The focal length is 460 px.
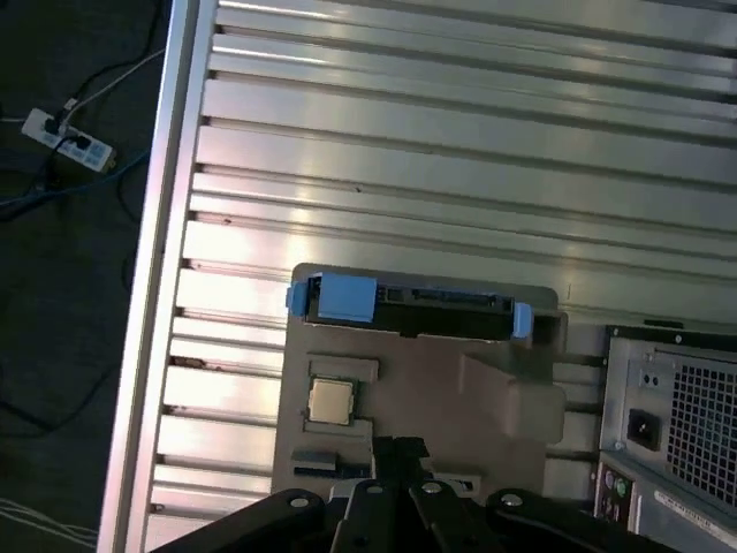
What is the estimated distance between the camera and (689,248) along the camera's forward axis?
15.11 inches

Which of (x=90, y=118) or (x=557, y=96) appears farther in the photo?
(x=90, y=118)

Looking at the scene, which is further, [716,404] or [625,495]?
[625,495]

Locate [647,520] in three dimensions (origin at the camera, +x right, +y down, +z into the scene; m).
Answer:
(0.188, 0.158, 0.301)

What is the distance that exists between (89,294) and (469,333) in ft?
4.06

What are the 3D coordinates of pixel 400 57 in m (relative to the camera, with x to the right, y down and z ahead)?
(0.028, -0.191, 0.383)

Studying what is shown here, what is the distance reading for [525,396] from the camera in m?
0.23

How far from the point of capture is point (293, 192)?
1.239ft

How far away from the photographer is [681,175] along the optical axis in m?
0.39

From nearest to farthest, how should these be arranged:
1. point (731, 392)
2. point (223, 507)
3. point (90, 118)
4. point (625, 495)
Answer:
point (731, 392) → point (625, 495) → point (223, 507) → point (90, 118)

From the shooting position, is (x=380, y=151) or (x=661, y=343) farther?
(x=380, y=151)

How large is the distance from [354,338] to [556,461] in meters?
0.20

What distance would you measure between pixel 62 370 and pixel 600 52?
1.34 metres

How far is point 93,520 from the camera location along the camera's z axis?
3.861ft

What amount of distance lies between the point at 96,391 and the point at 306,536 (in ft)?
4.25

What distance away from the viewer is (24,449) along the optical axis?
117.0 cm

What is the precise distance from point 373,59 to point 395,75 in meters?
0.02

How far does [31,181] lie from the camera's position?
3.854ft

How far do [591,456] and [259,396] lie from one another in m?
0.28

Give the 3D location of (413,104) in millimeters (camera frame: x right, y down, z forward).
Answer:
(40, -151, 383)

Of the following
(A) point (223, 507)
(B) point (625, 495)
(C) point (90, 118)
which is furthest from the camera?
(C) point (90, 118)

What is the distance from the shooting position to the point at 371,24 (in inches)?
15.09

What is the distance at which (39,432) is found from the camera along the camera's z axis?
3.846 ft
